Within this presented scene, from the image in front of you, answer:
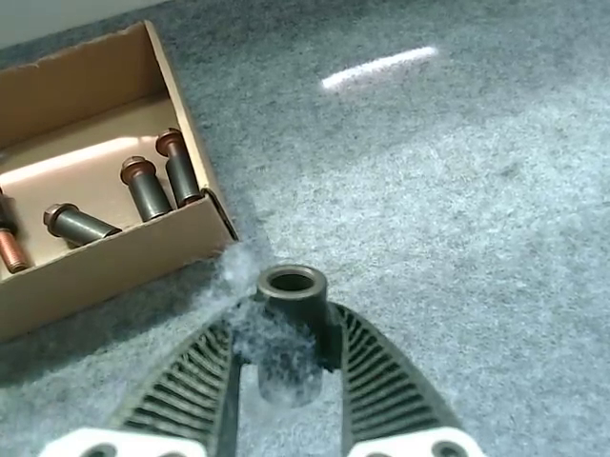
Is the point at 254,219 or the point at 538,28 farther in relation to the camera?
the point at 538,28

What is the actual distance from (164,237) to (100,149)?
123 millimetres

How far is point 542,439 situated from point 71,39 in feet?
1.421

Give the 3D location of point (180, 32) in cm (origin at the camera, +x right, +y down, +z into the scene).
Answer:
(-11.0, -15.9, 35.1)

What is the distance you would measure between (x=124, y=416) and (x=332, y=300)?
144 mm

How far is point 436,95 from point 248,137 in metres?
0.127

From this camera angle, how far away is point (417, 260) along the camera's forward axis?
22.5cm

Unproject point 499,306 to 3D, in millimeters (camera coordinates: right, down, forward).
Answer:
(89, 37, 208)

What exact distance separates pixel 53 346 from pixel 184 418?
0.588 ft

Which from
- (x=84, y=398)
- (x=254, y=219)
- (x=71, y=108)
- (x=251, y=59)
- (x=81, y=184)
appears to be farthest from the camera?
(x=251, y=59)

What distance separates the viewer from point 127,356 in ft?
0.705

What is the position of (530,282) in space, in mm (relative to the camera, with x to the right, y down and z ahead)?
(106, 26, 213)

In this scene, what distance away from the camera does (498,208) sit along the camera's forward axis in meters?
0.236

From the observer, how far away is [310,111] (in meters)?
0.289

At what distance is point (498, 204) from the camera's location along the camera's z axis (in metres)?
0.237

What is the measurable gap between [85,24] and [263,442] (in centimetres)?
37.6

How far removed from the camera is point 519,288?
0.695 ft

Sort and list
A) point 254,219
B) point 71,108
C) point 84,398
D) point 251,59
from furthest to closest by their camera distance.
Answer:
point 251,59 > point 71,108 > point 254,219 > point 84,398

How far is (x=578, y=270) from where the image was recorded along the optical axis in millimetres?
213

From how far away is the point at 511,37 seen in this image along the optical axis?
306mm

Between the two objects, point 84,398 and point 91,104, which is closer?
point 84,398

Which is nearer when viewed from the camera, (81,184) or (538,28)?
(81,184)

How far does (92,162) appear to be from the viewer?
0.284 m
